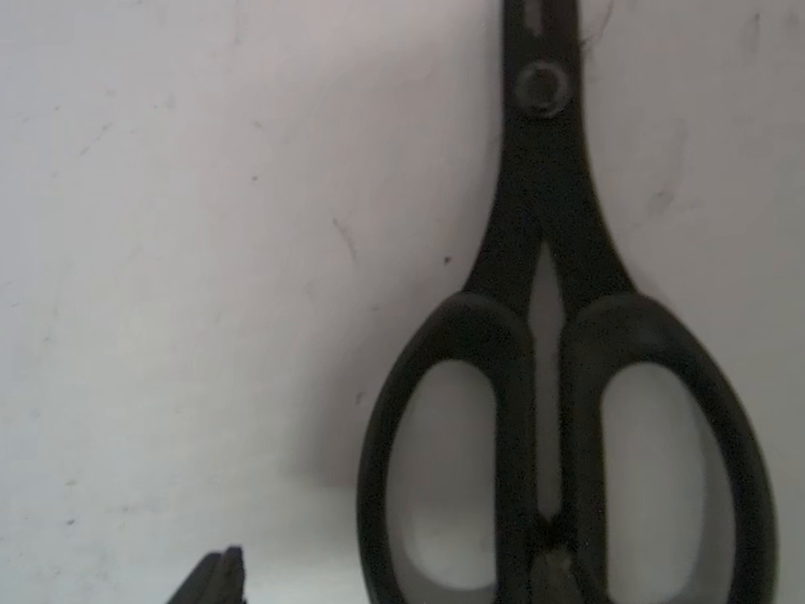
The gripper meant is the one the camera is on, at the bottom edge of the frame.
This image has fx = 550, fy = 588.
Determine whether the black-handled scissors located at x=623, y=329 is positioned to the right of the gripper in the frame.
yes
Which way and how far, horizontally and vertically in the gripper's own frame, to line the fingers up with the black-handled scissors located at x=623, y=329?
4.3 centimetres to the right / 3.5 centimetres up
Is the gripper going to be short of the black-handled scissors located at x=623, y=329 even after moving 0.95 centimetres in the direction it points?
yes
